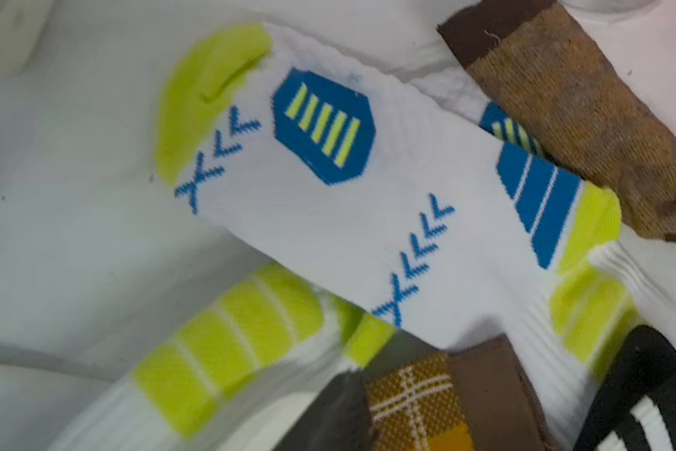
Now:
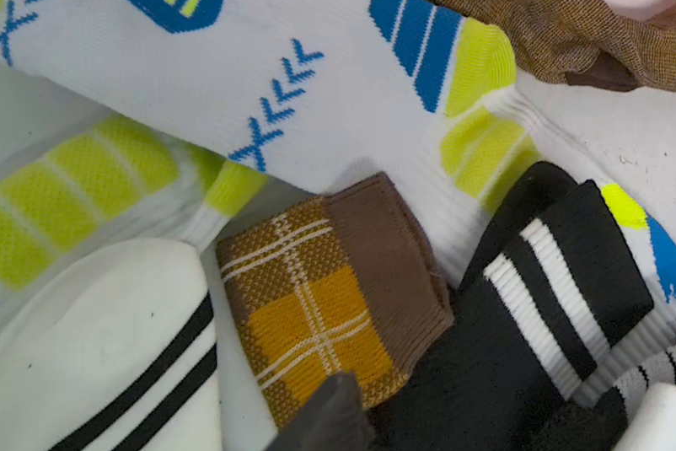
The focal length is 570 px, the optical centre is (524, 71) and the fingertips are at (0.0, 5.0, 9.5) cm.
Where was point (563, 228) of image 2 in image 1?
[673, 411]
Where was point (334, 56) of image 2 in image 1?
[464, 211]
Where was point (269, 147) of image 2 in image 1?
[406, 303]
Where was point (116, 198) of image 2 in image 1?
[272, 347]
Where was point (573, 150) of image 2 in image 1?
[668, 310]
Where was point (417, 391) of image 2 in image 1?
out of view
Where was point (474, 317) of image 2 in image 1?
out of view
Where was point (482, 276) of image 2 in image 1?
out of view
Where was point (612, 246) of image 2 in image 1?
out of view
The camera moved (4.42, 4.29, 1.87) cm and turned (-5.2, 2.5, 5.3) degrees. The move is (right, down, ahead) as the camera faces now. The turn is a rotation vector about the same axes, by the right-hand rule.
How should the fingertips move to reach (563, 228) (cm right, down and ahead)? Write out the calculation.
Same point in image 1: (673, 411)
Lens distortion: small
With the camera's turn undone = (673, 411) rotated by (5.2, -2.5, -5.3) degrees = (667, 328)
Parallax in x = 667 - 563 = 104 px
Pixels from centre = 667 - 524 = 143 px
Depth = (focal length * move right - pixels from centre * move ahead) / parallax = (570 * 4.42 - 143 * 1.87) / 104 = (2519.4 - 267.41) / 104 = 2251.99 / 104 = 21.7 cm
Right of the camera: about 1.5 cm
Down from the camera: about 5.6 cm
Offset = (right, down, depth) - fingertips = (1.5, 5.6, 21.7) - (0.0, 5.0, 9.5) = (1.5, 0.6, 12.2) cm
Between the fingers? no
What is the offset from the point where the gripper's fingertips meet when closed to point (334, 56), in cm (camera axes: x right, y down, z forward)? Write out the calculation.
Same point in image 1: (464, 211)
Lens distortion: small
With the camera's turn undone = (464, 211) rotated by (5.2, -2.5, -5.3) degrees = (451, 164)
Parallax in x = 451 - 334 = 117 px
Pixels from centre = 451 - 524 = -73 px
Depth = (focal length * move right - pixels from centre * move ahead) / parallax = (570 * 4.42 - (-73) * 1.87) / 117 = (2519.4 - (-136.51)) / 117 = 2655.91 / 117 = 22.7 cm
Right of the camera = (x - centre x) * depth / focal length = (334 - 524) * 22.7 / 570 = -7.6 cm
Down from the camera = (y - centre y) * depth / focal length = (56 - 71) * 22.7 / 570 = -0.6 cm
Offset = (right, down, depth) - fingertips = (-7.6, -0.6, 22.7) - (0.0, 5.0, 9.5) = (-7.6, -5.6, 13.2) cm
Between the fingers? no
